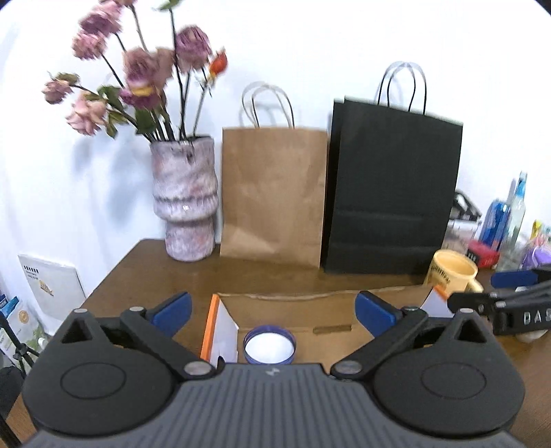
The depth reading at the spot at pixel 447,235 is 46.0 cm.
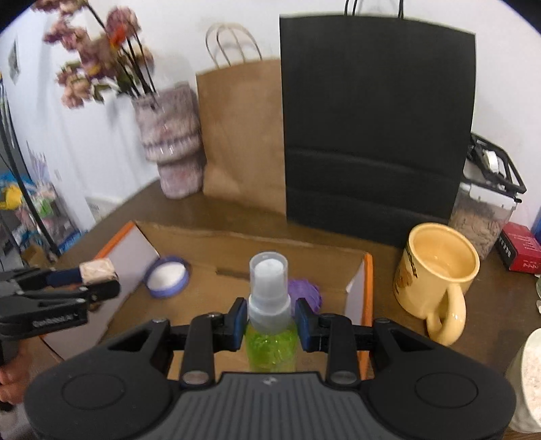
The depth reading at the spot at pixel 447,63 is 17.1 cm.
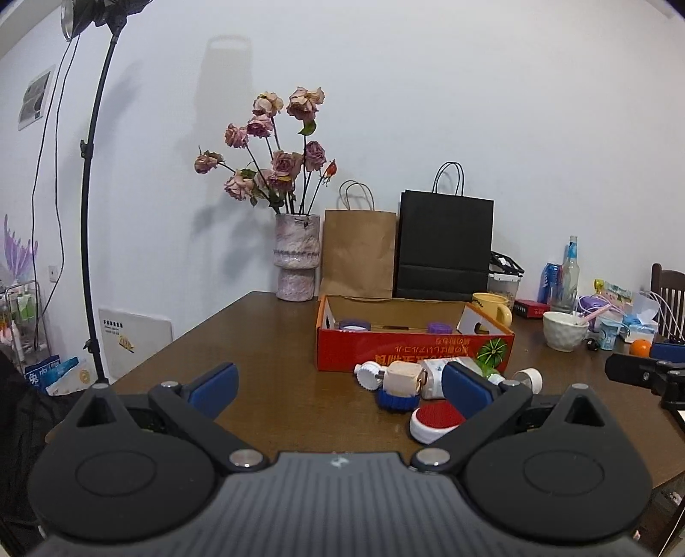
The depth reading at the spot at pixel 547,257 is 87.9 cm.
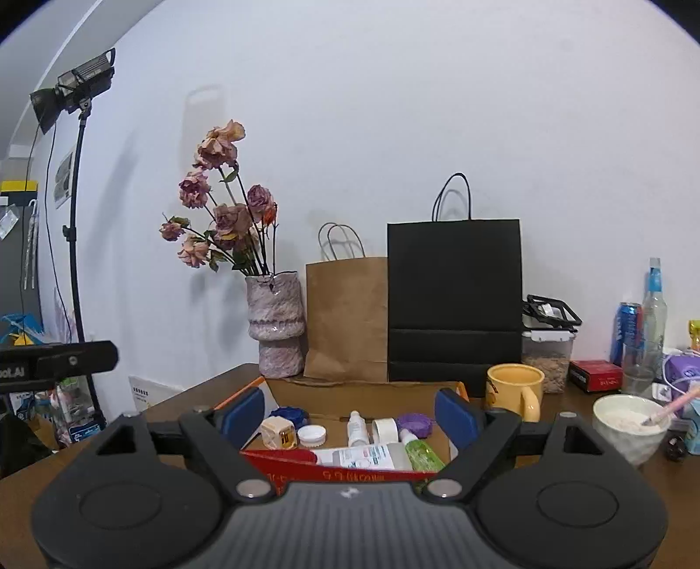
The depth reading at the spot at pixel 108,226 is 110.5 cm.
